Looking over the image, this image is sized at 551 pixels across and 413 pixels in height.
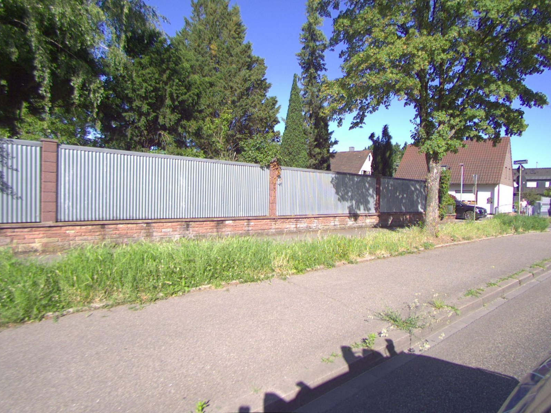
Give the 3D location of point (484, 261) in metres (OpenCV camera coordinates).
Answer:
(4.78, 1.20, 7.98)

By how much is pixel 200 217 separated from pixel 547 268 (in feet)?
27.4

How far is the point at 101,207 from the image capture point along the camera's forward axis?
25.0 ft

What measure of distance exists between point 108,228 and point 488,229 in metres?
13.9

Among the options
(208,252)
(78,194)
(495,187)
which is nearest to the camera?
(208,252)

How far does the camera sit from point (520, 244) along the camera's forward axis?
1095cm

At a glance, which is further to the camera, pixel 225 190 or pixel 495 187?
pixel 495 187

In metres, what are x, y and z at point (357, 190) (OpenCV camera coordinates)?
(3.37, -0.64, 14.11)

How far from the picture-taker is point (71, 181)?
7.14 meters

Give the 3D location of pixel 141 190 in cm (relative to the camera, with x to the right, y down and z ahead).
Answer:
(-326, -38, 819)

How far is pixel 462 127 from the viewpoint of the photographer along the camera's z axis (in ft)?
34.6

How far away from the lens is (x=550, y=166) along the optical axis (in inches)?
2656

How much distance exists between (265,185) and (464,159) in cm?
3254

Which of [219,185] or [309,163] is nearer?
[219,185]

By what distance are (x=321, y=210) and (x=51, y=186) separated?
851cm

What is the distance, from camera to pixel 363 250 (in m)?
8.18

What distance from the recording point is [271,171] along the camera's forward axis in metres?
10.9

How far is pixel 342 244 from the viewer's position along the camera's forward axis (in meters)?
7.37

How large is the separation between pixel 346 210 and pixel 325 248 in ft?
21.2

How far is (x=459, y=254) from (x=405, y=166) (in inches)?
1312

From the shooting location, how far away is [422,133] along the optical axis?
36.8 feet

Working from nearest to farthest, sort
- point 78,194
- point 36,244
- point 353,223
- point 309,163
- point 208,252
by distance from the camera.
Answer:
point 208,252
point 36,244
point 78,194
point 309,163
point 353,223
